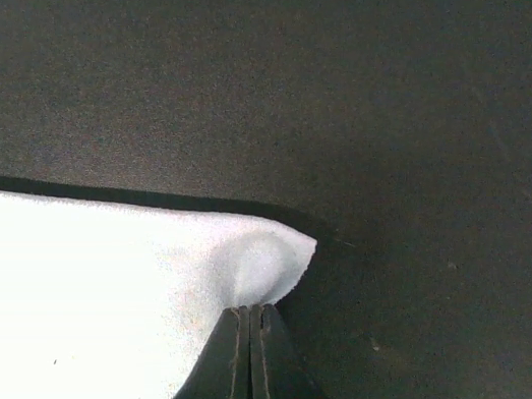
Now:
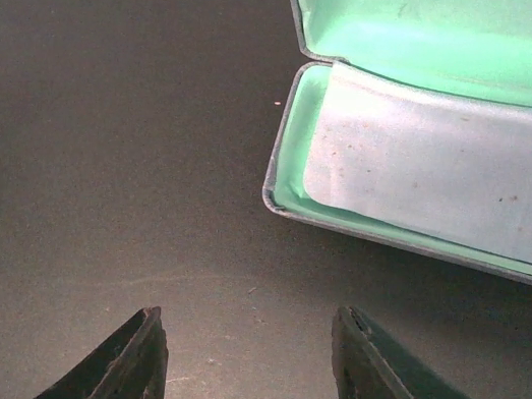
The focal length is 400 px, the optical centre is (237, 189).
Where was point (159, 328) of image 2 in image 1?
on the gripper
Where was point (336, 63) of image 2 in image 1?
out of view
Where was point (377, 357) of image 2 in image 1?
on the gripper
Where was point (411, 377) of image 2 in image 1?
on the gripper
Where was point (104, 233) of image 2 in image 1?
out of view
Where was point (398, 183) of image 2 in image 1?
out of view
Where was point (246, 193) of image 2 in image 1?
out of view
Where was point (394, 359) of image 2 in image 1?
on the gripper
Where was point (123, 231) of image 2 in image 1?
out of view
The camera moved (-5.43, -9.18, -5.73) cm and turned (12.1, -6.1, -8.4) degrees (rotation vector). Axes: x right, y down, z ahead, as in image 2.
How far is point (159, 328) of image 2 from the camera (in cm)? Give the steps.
Same point in image 1: it moves with the camera, so can't triangulate
Depth by eye: about 8.8 cm
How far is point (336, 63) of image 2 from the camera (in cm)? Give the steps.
Same point in image 1: out of view, so can't triangulate
Depth by eye: about 15.7 cm
